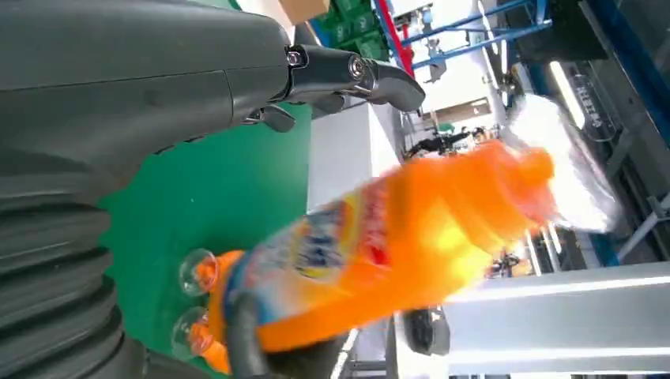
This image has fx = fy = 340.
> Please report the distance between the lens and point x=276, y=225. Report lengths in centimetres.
75.8 centimetres
